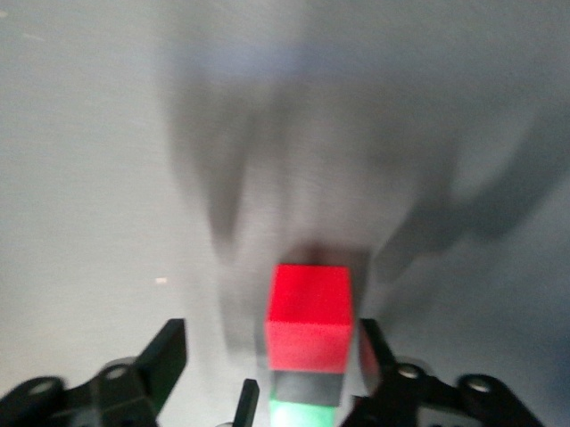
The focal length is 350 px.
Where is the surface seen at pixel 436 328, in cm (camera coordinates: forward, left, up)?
(17.9, -7.9, -6.0)

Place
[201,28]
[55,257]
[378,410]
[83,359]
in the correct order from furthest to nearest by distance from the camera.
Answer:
[83,359]
[55,257]
[201,28]
[378,410]

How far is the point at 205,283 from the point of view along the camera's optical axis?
0.601 ft

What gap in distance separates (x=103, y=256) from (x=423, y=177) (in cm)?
16.1

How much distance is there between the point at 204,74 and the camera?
0.405 feet

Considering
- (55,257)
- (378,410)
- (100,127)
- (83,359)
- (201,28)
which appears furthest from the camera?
(83,359)

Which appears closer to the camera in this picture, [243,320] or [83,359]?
[243,320]

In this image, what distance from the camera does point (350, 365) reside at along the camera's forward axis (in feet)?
0.669

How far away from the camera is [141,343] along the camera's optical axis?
22.1 cm

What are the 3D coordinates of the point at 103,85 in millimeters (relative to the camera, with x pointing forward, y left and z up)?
(130, 69, 49)

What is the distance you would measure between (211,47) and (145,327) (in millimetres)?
168

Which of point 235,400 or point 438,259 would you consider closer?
point 438,259

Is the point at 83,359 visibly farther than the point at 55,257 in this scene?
Yes

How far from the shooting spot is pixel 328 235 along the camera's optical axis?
0.155 metres

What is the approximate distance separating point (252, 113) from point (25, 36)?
86 mm

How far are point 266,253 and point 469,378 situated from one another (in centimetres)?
9.6

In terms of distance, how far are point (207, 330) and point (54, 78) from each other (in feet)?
0.485

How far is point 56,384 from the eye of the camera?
105mm

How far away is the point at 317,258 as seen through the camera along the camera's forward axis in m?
0.164

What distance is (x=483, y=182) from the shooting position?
5.20 inches

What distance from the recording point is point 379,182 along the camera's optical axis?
138mm

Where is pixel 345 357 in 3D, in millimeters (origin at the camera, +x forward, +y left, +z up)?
(141, -25, -59)

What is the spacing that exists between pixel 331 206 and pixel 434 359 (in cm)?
11.7
